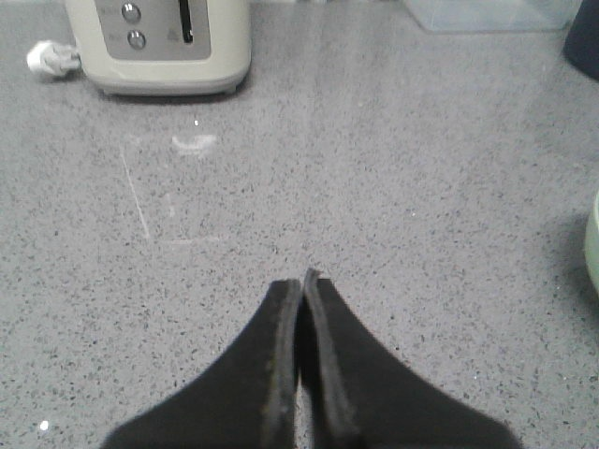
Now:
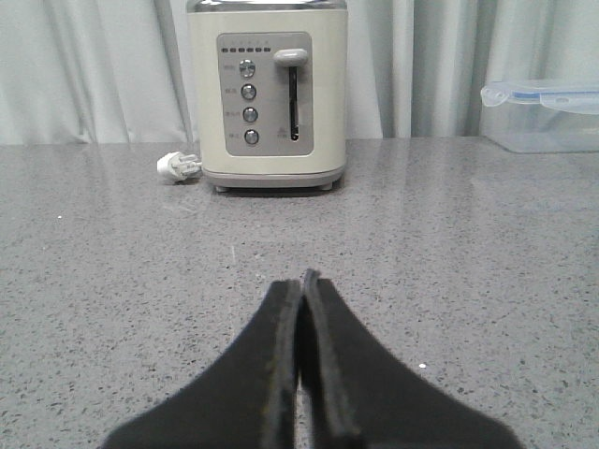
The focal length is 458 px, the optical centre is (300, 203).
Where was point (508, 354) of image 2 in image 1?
[382, 309]
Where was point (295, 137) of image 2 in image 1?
[189, 39]
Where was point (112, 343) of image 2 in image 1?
[9, 326]
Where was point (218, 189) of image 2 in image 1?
[106, 92]
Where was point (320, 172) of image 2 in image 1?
[222, 78]
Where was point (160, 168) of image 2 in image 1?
[32, 65]
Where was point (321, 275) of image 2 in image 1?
[221, 222]
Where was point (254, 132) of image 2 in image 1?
[138, 34]
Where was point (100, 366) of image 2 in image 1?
[1, 355]
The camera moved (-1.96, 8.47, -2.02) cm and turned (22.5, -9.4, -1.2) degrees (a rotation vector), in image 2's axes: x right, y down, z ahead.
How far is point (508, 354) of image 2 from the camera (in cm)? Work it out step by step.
In image 1: (382, 309)
Lens distortion: small
Without the rotation = (382, 309) rotated by (-22.5, 9.4, 1.2) degrees = (484, 546)
Parallax in y = 546 − 354 = 192 px
Pixels from centre = 546 − 203 = 343 px
Depth = (focal length × move down − pixels from centre × move ahead) ÷ parallax = (458 × 8.47 − 343 × (-2.02)) ÷ 192 = (3879.26 − (-692.86)) ÷ 192 = 4572.12 ÷ 192 = 23.8 cm
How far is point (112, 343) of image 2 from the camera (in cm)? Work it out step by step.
In image 1: (9, 326)
Lens distortion: small
Without the rotation = (9, 326) rotated by (-22.5, 9.4, 1.2) degrees = (56, 523)
Parallax in y = 523 − 343 = 180 px
Pixels from centre = 523 − 203 = 320 px
Depth = (focal length × move down − pixels from centre × move ahead) ÷ parallax = (458 × 8.47 − 320 × (-2.02)) ÷ 180 = (3879.26 − (-646.4)) ÷ 180 = 4525.66 ÷ 180 = 25.1 cm
